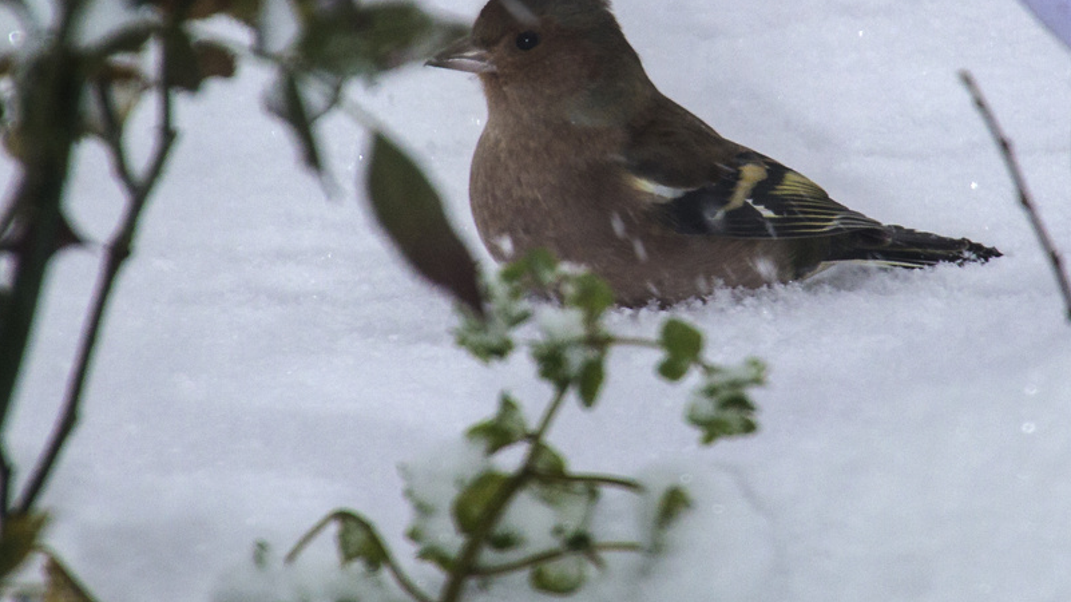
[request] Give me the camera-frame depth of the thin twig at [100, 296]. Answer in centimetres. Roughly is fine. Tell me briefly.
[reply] 67 cm.
